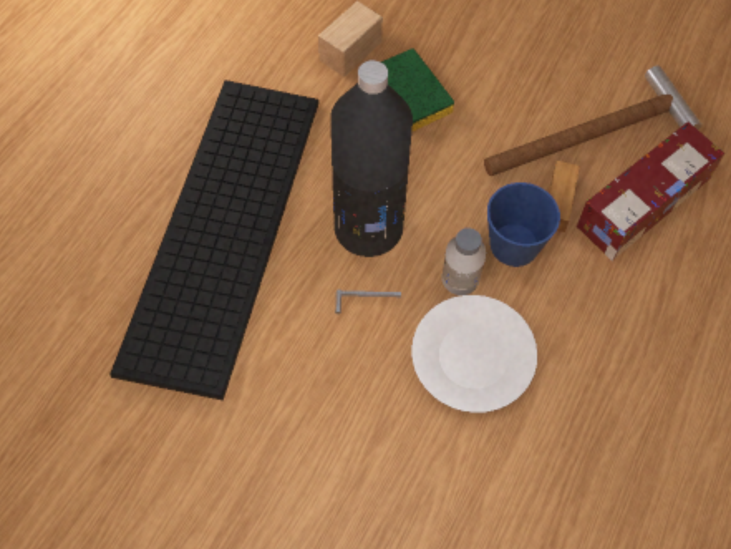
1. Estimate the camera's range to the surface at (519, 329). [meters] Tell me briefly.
That's 1.19 m.
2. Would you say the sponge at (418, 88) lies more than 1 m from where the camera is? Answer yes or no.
yes
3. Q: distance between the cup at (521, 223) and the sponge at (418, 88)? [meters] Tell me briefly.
Best guess: 0.24 m.
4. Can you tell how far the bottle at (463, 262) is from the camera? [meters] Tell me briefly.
Depth: 1.16 m.
